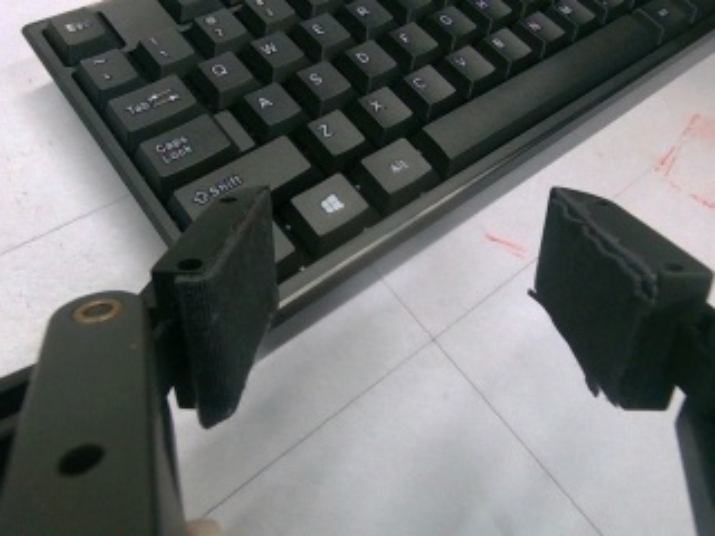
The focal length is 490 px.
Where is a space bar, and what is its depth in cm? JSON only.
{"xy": [481, 126], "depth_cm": 15.3}
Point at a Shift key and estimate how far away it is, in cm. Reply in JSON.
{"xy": [275, 168], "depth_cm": 13.5}
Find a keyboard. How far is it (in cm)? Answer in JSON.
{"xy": [363, 106], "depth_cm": 14.9}
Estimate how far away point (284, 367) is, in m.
0.128
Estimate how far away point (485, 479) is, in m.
0.120
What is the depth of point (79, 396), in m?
0.059
